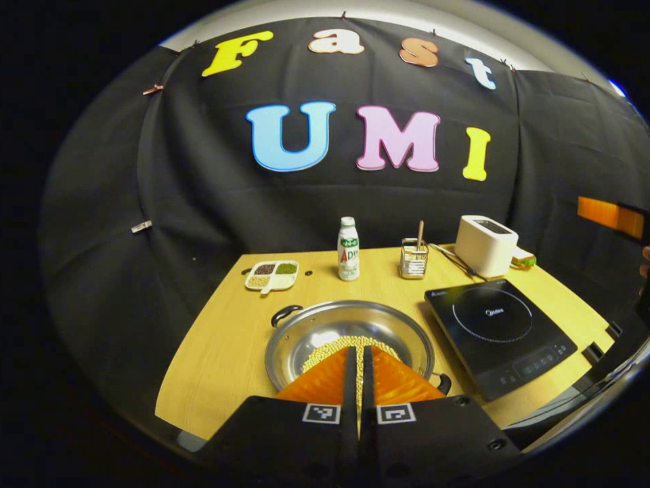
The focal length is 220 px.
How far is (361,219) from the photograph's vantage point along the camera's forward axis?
885 mm

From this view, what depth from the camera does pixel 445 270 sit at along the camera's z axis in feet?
2.07

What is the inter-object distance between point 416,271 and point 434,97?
841mm

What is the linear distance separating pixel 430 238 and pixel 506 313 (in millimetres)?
632

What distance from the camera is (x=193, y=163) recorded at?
27.02 inches

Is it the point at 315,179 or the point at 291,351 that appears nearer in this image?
the point at 291,351

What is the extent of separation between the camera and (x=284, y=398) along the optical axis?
2.99 inches

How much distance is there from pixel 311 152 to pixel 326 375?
80.2 cm

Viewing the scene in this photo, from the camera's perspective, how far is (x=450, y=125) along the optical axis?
2.259ft

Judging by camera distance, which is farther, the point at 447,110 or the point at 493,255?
the point at 447,110

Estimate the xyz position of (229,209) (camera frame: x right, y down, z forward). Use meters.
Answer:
(-0.378, -0.154, 0.787)

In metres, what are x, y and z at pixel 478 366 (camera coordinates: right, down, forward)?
(0.249, 0.239, 0.241)

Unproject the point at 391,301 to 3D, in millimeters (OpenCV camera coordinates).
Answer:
(171, 173, 526)

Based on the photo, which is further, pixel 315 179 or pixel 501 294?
pixel 315 179

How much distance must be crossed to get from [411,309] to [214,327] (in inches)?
19.71

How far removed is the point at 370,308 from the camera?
0.42 meters

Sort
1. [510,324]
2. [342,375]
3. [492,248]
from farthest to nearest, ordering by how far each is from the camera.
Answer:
[492,248], [510,324], [342,375]

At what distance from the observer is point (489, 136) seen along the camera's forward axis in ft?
2.21

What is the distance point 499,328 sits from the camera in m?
0.30

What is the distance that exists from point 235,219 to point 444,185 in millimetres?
893

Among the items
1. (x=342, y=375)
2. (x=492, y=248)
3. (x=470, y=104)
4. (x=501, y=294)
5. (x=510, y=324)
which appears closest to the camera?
(x=342, y=375)

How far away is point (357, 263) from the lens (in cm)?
62.8

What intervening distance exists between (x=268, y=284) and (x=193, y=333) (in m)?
0.28
